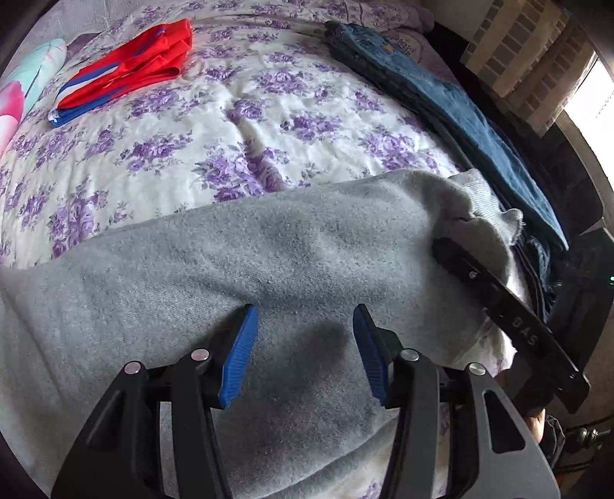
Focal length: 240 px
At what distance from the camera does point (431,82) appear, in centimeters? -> 28.4 centimeters
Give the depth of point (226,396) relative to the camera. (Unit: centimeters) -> 6.3 centimeters
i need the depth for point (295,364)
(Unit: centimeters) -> 10.8 centimeters
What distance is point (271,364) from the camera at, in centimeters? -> 10.6 centimeters
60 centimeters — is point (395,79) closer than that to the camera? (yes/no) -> yes
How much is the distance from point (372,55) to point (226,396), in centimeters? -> 43.2 centimeters
